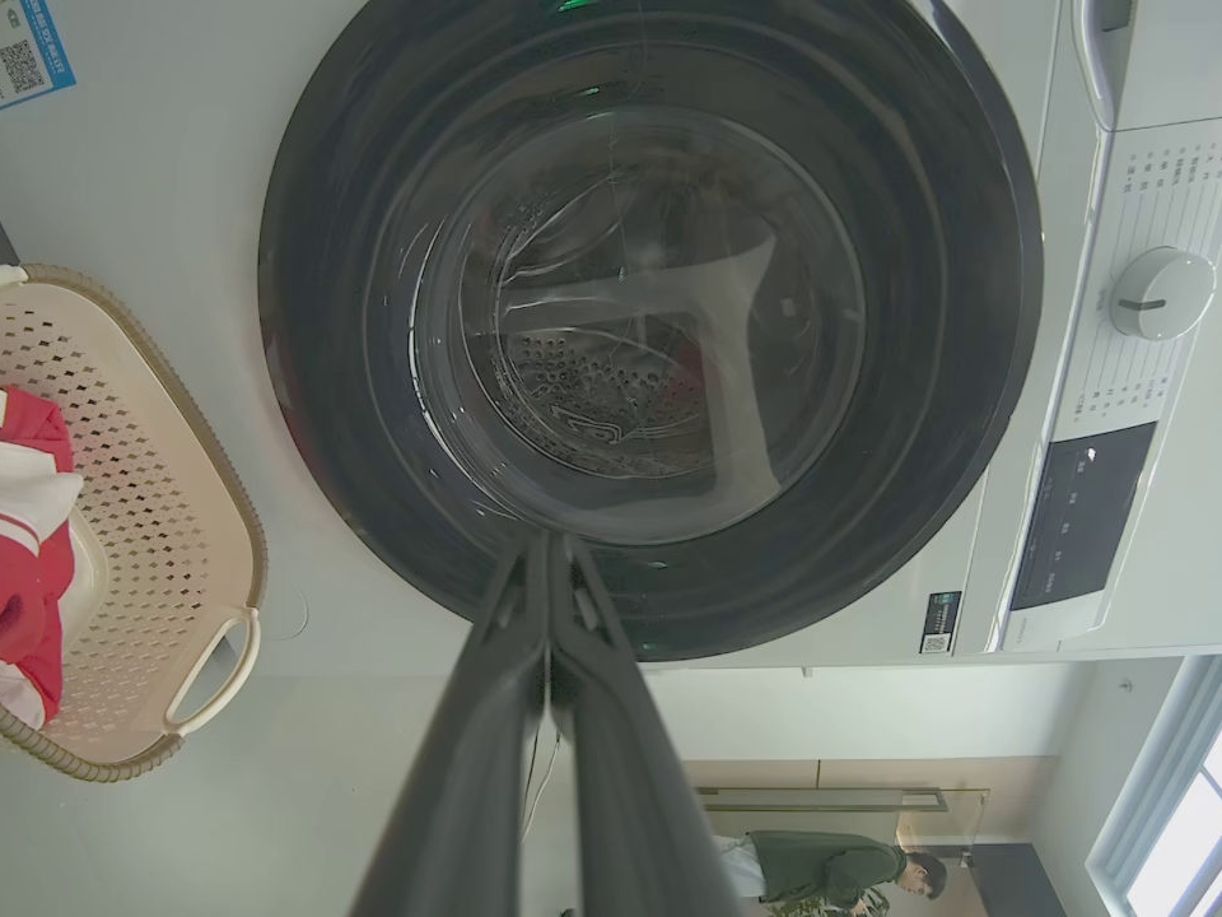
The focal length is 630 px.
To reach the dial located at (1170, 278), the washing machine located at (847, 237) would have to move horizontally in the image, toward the right.
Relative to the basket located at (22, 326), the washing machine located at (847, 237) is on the right in the image.
